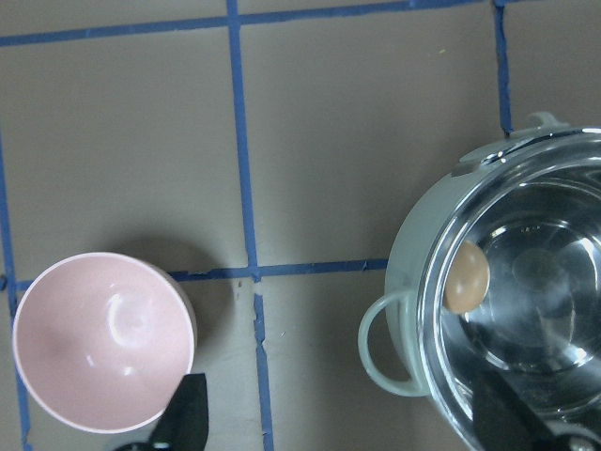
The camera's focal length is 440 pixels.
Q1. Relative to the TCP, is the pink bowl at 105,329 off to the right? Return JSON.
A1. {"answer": false}

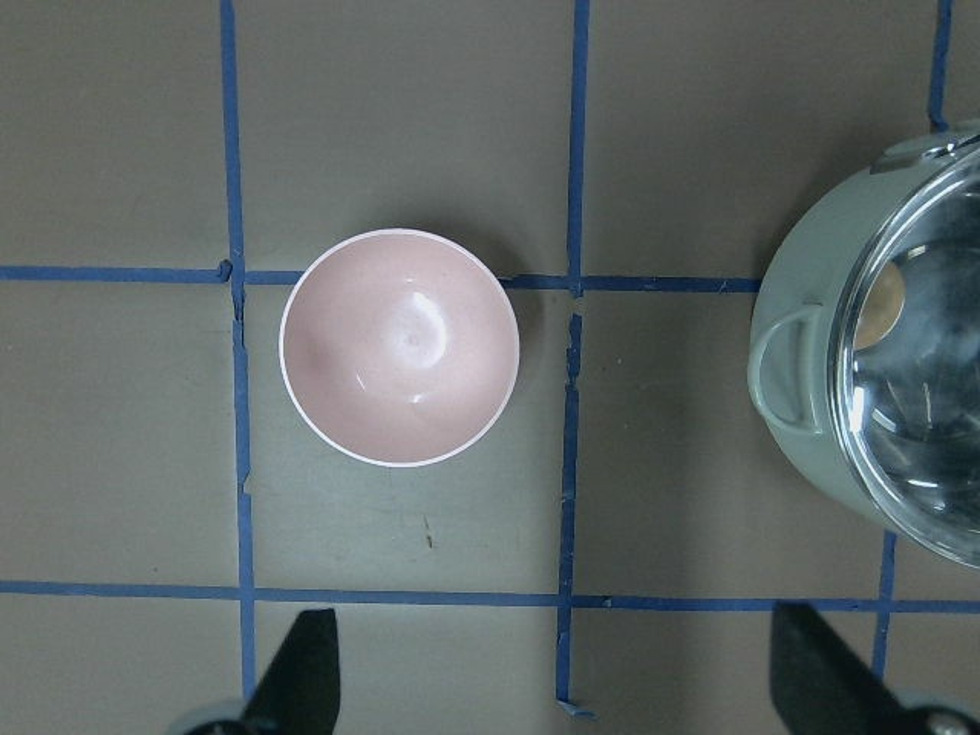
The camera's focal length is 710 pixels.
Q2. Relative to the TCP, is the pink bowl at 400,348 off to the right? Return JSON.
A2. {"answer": false}

